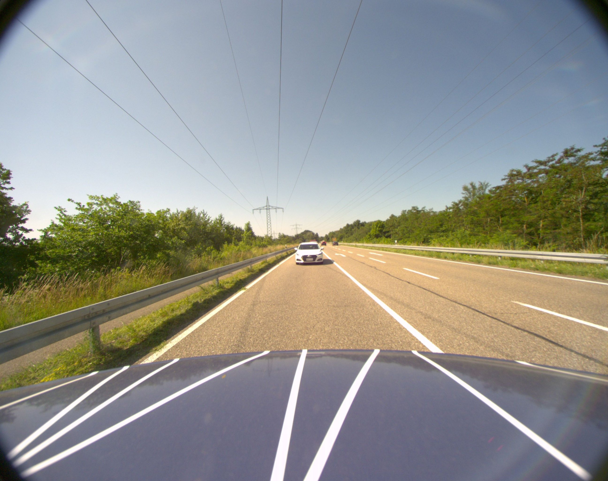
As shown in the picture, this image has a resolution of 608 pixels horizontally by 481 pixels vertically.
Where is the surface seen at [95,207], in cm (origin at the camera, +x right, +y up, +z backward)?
(-1021, 171, -1039)

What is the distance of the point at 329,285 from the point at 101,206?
33.0 feet

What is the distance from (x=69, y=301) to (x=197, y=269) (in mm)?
6188

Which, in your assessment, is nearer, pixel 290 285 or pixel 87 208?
pixel 290 285

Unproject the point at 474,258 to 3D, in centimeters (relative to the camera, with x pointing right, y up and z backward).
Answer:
(948, -85, -1192)

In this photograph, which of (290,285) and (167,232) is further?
(167,232)

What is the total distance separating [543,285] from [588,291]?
100cm

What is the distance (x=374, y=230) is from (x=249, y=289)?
48.5 meters

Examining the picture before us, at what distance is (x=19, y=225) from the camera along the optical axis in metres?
6.82

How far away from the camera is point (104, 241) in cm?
880

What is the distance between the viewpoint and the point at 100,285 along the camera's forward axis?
24.4 ft

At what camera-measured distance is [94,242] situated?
341 inches

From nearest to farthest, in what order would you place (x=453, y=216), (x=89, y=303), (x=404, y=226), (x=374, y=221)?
(x=89, y=303) < (x=453, y=216) < (x=404, y=226) < (x=374, y=221)

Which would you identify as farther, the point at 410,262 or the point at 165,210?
the point at 410,262

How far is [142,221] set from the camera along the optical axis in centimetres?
1021

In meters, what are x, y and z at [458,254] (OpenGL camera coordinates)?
(9.96, -0.76, -13.84)

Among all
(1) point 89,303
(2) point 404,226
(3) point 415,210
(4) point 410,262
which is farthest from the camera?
(3) point 415,210

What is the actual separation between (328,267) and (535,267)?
29.7ft

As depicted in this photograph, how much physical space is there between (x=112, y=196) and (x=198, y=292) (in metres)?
8.78

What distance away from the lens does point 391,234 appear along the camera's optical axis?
53.6 metres

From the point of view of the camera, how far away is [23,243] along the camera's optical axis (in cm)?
813

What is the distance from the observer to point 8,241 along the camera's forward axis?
312 inches

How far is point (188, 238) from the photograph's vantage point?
17.1 meters
